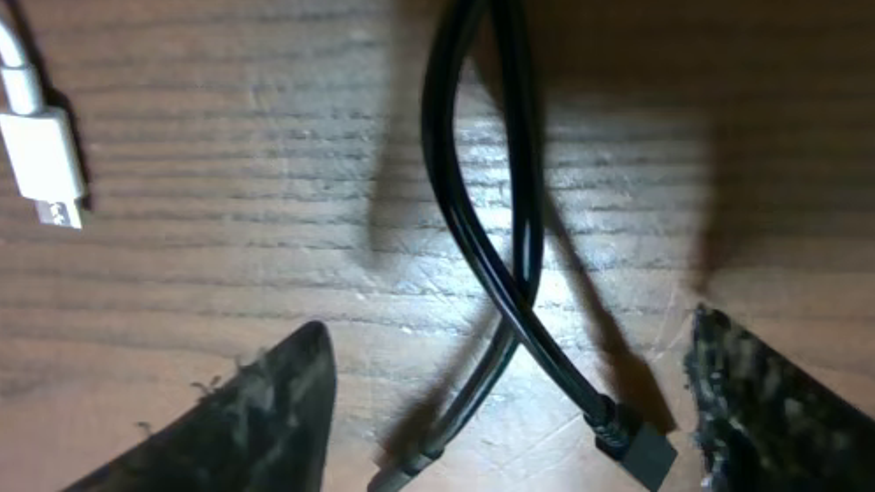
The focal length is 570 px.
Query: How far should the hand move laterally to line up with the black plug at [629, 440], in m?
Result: right 0.027 meters
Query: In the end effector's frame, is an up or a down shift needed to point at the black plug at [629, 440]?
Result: down
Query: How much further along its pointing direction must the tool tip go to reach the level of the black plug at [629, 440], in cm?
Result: 1.0 centimeters
